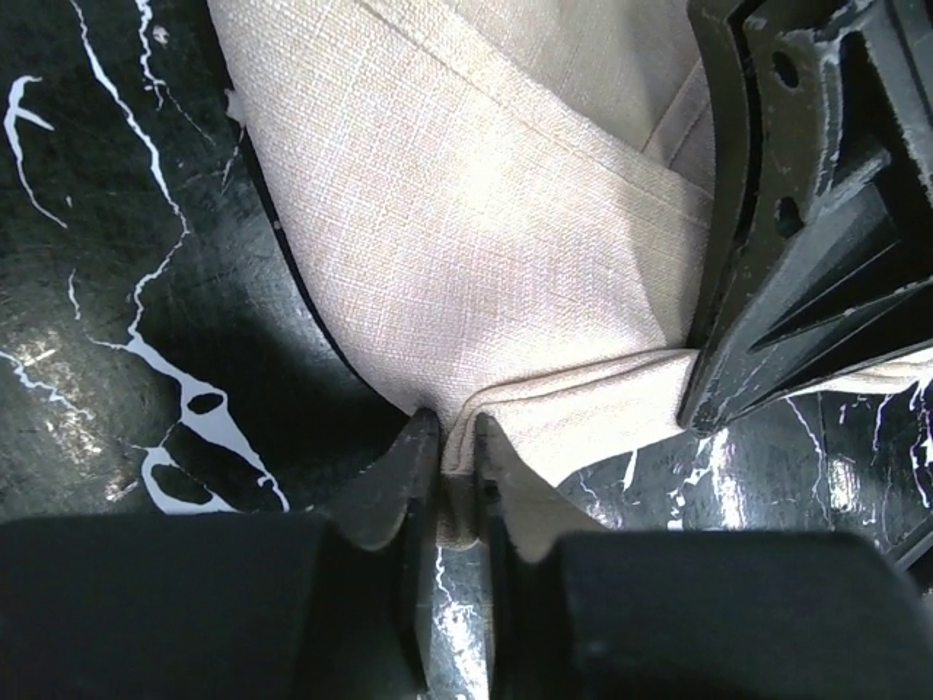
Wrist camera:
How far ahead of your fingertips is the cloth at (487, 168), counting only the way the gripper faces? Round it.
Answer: Approximately 4 cm
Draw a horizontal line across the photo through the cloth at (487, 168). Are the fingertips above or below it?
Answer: Below
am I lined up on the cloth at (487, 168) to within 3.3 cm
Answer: No
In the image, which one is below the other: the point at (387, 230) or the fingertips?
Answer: The fingertips
